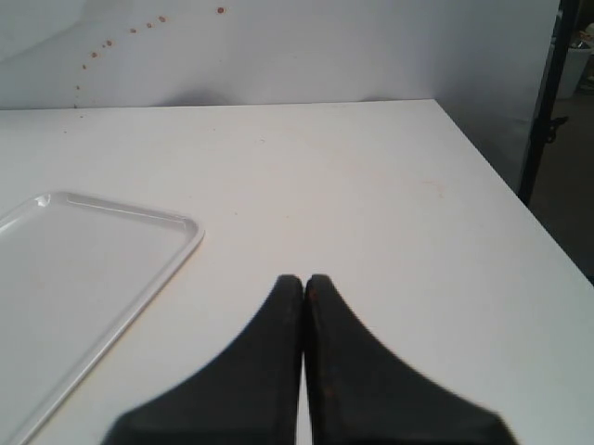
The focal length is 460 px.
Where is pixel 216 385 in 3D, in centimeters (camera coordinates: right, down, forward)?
(-1.1, 2.6, 6.6)

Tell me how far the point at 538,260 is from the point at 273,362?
0.403 metres

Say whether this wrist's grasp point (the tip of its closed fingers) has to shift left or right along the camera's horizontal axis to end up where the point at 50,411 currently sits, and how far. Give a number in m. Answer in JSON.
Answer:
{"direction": "left", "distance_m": 0.152}

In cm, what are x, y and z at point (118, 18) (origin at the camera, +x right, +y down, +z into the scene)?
(-24.8, -25.9, 64.5)

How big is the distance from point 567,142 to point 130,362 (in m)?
2.670

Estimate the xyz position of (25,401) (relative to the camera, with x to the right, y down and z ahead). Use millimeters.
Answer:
(-170, 126, 291)

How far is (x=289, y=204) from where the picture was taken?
48.5 cm

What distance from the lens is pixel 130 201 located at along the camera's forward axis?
488 millimetres

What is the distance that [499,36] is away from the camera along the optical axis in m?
0.678

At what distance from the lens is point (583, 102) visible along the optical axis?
115.91 inches

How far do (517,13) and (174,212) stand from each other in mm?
556

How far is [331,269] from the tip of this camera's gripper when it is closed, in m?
0.281

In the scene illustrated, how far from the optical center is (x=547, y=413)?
0.287 m

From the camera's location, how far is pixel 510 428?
0.912 feet

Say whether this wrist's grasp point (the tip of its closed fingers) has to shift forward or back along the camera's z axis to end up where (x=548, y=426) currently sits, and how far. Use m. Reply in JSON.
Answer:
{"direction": "forward", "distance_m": 0.159}

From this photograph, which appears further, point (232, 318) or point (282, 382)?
point (232, 318)

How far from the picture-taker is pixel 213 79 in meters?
0.714

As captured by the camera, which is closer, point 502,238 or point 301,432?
point 301,432

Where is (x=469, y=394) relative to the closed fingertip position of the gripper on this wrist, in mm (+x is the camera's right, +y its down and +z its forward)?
(110, 90, 177)

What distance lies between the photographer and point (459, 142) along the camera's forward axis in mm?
615

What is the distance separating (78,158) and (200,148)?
148 millimetres

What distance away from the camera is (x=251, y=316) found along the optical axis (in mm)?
353

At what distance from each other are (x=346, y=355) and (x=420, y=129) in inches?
24.06

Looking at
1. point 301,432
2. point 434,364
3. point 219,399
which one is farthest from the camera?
point 434,364

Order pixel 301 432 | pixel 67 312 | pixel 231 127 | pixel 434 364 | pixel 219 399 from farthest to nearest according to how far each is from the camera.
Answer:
pixel 231 127 → pixel 67 312 → pixel 434 364 → pixel 301 432 → pixel 219 399

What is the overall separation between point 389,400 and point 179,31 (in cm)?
69.0

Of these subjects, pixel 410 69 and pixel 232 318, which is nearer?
pixel 232 318
